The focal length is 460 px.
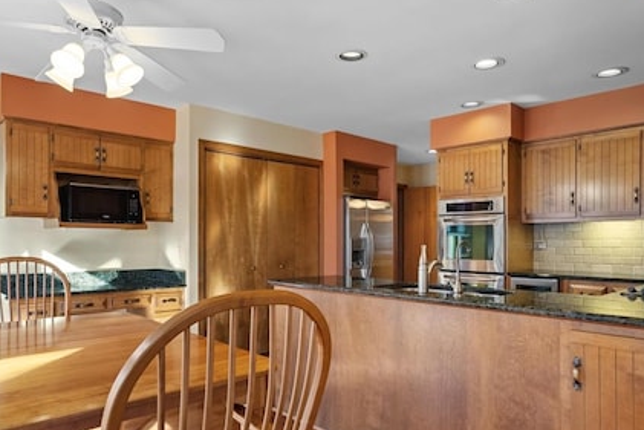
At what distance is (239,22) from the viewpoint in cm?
259

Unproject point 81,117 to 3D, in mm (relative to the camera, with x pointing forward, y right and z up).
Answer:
(3660, -1924, 780)

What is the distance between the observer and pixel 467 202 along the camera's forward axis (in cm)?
455

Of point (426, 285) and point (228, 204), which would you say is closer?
point (426, 285)

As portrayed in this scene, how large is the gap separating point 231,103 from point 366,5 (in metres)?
2.00

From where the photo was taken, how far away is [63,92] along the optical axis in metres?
3.58

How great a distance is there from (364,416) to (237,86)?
8.47 feet

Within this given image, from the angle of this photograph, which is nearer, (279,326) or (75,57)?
(75,57)

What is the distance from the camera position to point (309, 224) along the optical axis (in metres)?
5.14

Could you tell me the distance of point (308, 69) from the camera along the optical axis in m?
3.35

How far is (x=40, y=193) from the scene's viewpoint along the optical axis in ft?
11.3

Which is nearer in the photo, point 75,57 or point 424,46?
point 75,57

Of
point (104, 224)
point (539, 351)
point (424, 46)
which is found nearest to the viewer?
point (539, 351)

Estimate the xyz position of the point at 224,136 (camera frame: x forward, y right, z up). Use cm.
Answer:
(438, -93, 74)

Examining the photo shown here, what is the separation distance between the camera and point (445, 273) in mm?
4544

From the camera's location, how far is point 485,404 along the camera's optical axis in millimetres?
2023

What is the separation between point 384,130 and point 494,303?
3.53 m

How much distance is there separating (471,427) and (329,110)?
311 cm

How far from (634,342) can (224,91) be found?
3211mm

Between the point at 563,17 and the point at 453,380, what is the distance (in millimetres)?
2015

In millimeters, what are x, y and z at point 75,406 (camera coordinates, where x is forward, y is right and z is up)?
(1105, -610, -473)

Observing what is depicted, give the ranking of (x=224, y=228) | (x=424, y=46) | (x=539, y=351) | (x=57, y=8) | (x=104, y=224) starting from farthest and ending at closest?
1. (x=224, y=228)
2. (x=104, y=224)
3. (x=424, y=46)
4. (x=57, y=8)
5. (x=539, y=351)

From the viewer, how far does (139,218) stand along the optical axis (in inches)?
153
